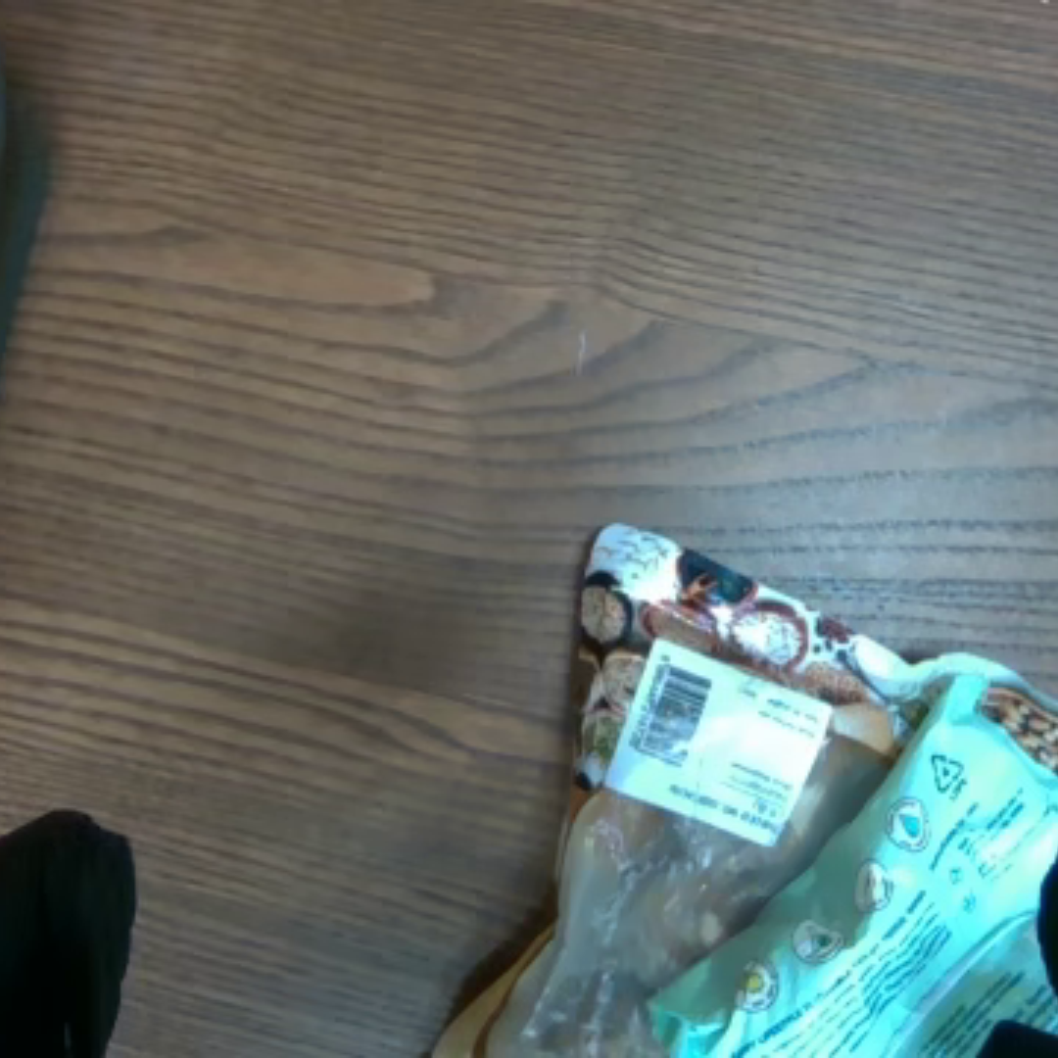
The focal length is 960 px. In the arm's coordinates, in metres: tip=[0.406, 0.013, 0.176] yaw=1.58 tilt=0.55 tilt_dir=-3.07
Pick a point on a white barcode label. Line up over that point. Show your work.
White barcode label: at (724, 733)
Going straight down, the gripper lands at: (594, 718)
Error right in the image ≈ 0.033 m
Error up in the image ≈ -0.003 m
Image right, in the arm's axes = (cos(yaw), sin(yaw)) = (cos(1.58), sin(1.58)) = (-0.009, 1.000)
Image up, in the arm's axes = (-sin(yaw), cos(yaw)) = (-1.000, -0.009)
Move = error right * image right + error up * image up = 0.033 * (-0.009, 1.000) + (-0.003) * (-1.000, -0.009) = (0.003, 0.033) m
New position = tip + move = (0.406, 0.013) + (0.003, 0.033) = (0.409, 0.046) m
Distance to move = sqrt(0.003^2 + 0.033^2) = 0.033 m
Lined up already (within 0.02 m)? 0.033 >= 0.02, so no
